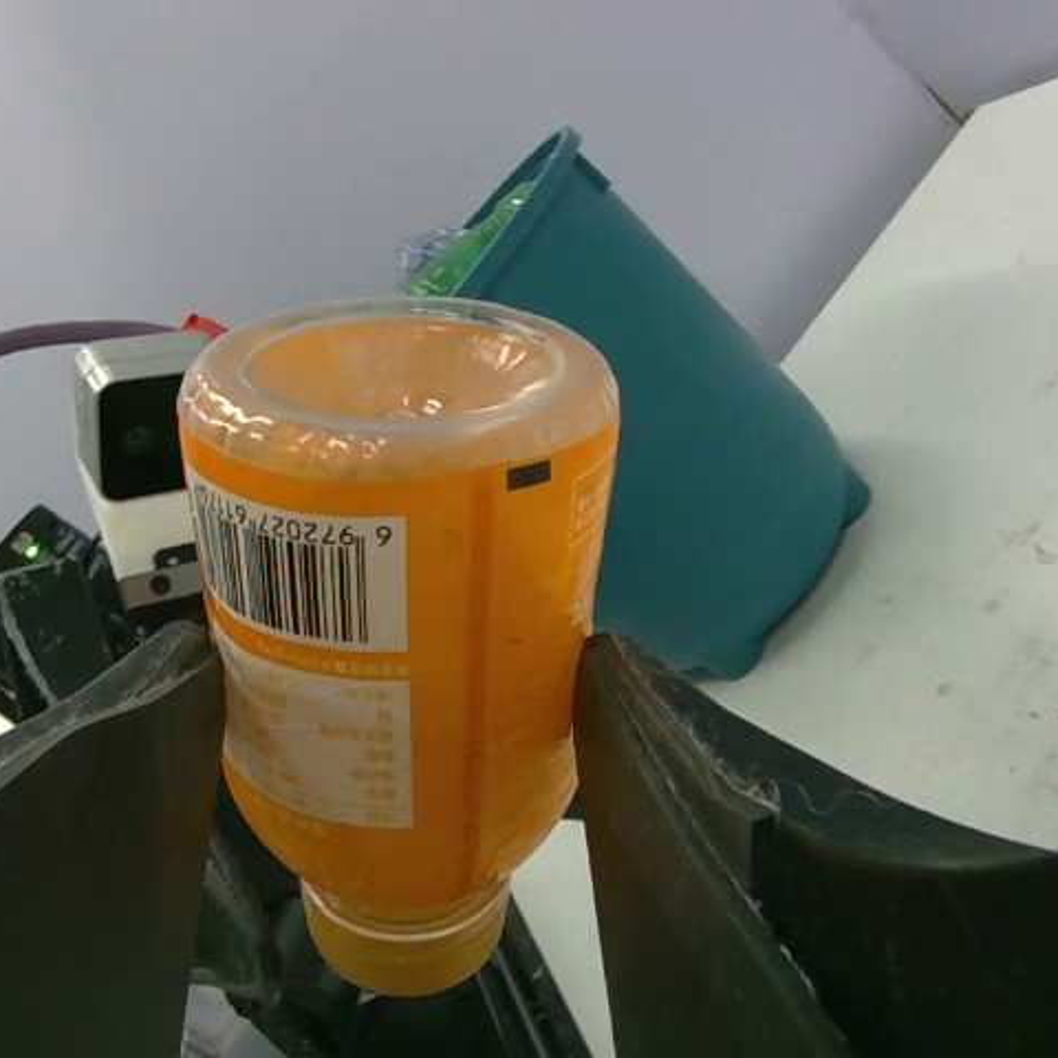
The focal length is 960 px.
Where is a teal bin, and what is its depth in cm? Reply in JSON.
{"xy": [741, 494], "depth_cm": 51.3}
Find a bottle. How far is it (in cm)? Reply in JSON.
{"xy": [417, 739], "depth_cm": 13.0}
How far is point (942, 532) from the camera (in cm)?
49.4
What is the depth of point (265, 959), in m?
0.188
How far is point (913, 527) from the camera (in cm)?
51.5
